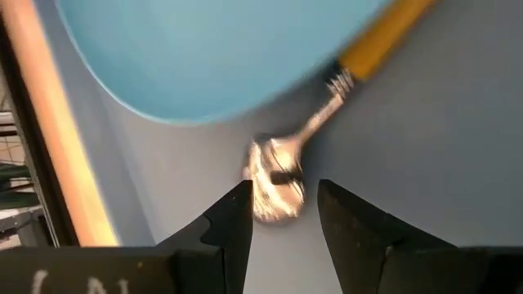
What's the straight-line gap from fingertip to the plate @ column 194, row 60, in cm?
10.1
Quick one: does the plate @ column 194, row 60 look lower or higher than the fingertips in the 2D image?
higher
